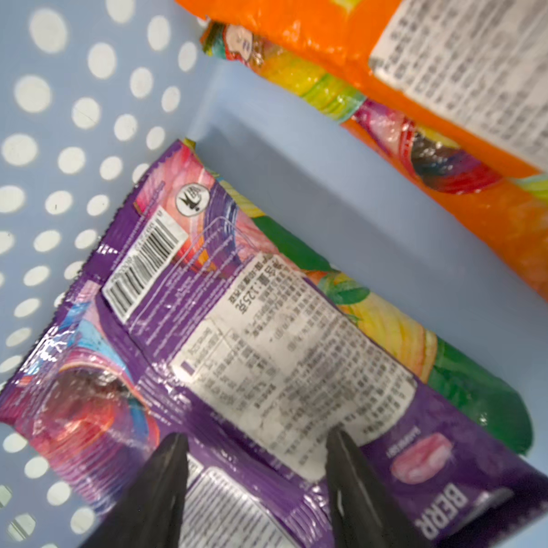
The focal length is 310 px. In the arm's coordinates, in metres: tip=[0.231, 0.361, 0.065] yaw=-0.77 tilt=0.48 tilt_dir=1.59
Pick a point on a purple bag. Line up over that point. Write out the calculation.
Purple bag: at (193, 339)
Spot straight below the gripper: (262, 441)
Error right in the picture ≈ -0.024 m
Error up in the picture ≈ 0.029 m
Picture right, in the arm's axes = (cos(yaw), sin(yaw)) = (cos(-0.77), sin(-0.77)) = (0.718, -0.696)
Picture up, in the arm's axes = (-sin(yaw), cos(yaw)) = (0.696, 0.718)
Move = error right × picture right + error up × picture up = -0.024 × (0.718, -0.696) + 0.029 × (0.696, 0.718) = (0.003, 0.038) m
Goal = tip + move = (0.231, 0.361) + (0.003, 0.038) = (0.234, 0.399) m
Distance to move = √(0.003² + 0.038²) = 0.038 m
Already lined up (within 0.02 m)? 0.038 ≥ 0.02, so no
